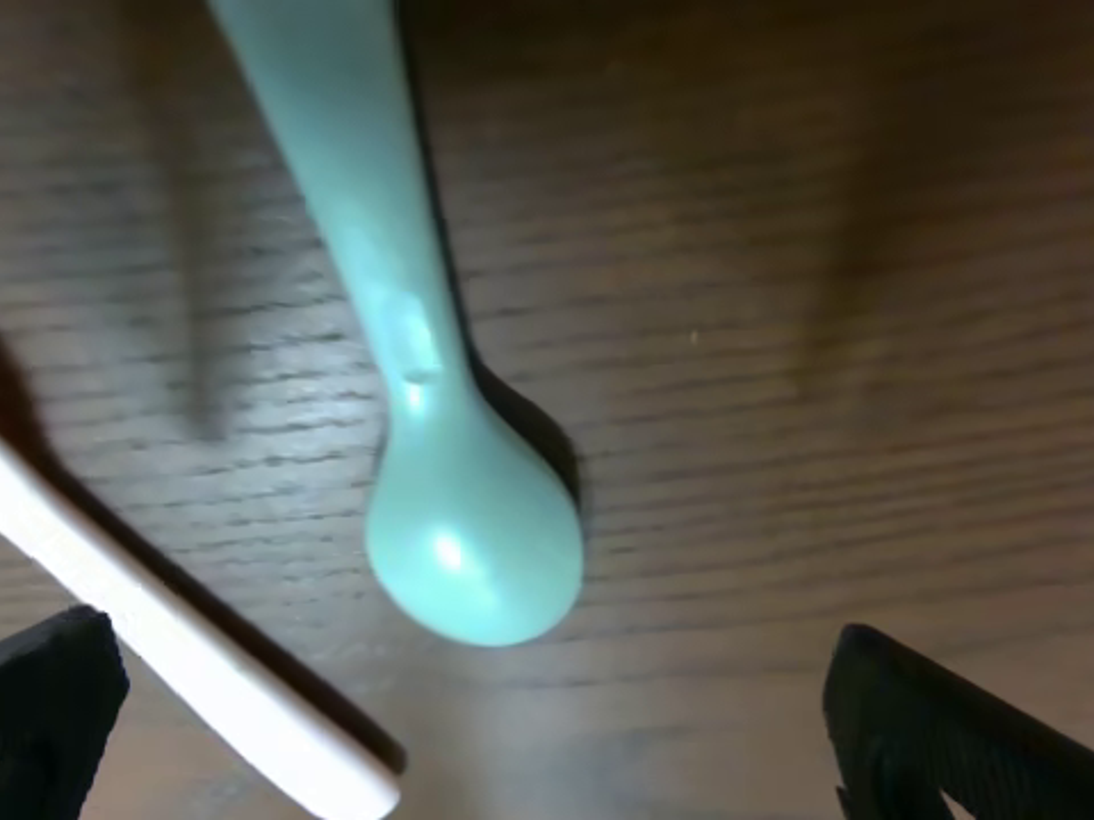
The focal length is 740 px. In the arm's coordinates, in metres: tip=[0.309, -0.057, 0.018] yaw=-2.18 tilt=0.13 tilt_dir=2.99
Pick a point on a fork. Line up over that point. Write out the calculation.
Fork: pixel (37, 525)
Where the gripper would land: (454, 558)
Error right in the image: about -0.066 m
Error up in the image: about 0.003 m
Image right, in the arm's axes = (cos(yaw), sin(yaw)) = (cos(-2.18), sin(-2.18)) = (-0.572, -0.820)
Image up, in the arm's axes = (-sin(yaw), cos(yaw)) = (0.820, -0.572)
Move = error right * image right + error up * image up = -0.066 * (-0.572, -0.820) + 0.003 * (0.820, -0.572) = (0.040, 0.052) m
Target = tip + move = (0.309, -0.057) + (0.040, 0.052) = (0.349, -0.005) m
Distance to move = sqrt(0.040^2 + 0.052^2) = 0.066 m
Lined up to begin with (within 0.02 m)? 0.066 >= 0.02, so no
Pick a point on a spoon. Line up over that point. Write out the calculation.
Spoon: pixel (422, 390)
Where the gripper would land: (454, 558)
Error right in the image: about -0.004 m
Error up in the image: about 0.027 m
Image right, in the arm's axes = (cos(yaw), sin(yaw)) = (cos(-2.18), sin(-2.18)) = (-0.572, -0.820)
Image up, in the arm's axes = (-sin(yaw), cos(yaw)) = (0.820, -0.572)
Move = error right * image right + error up * image up = -0.004 * (-0.572, -0.820) + 0.027 * (0.820, -0.572) = (0.024, -0.012) m
Target = tip + move = (0.309, -0.057) + (0.024, -0.012) = (0.333, -0.069) m
Distance to move = sqrt(0.024^2 + (-0.012)^2) = 0.027 m
Lined up to begin with (within 0.02 m)? 0.027 >= 0.02, so no
